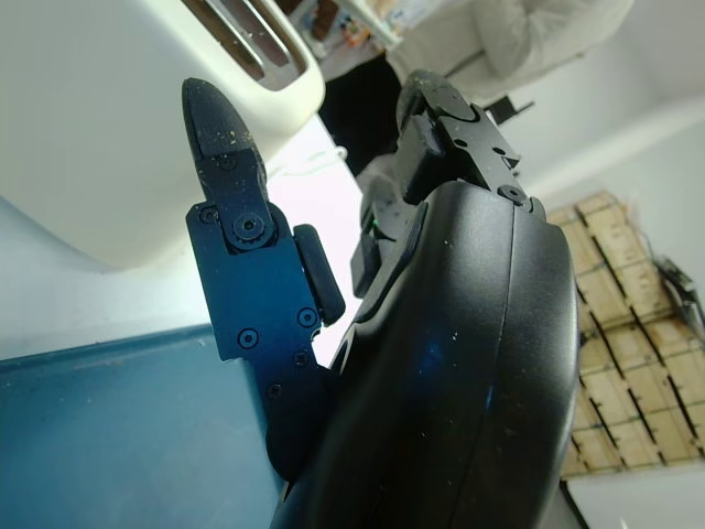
Input: How far off is the point at [668, 174] from whoever took this picture?
1: 4 feet
2: 8 feet
3: 30 feet
4: 16 feet
Output: 2: 8 feet
Input: What's the distance to the point at [590, 174] from the camera position?
1: 9 feet
2: 15 feet
Output: 1: 9 feet
Input: Could you work out the distance between the point at [673, 365] and the point at [668, 174]?
1: 5 feet
2: 1 foot
3: 2 feet
Output: 1: 5 feet
Input: Tell me the distance from the viewpoint to the point at [603, 284].
1: 9 feet
2: 14 feet
Output: 1: 9 feet
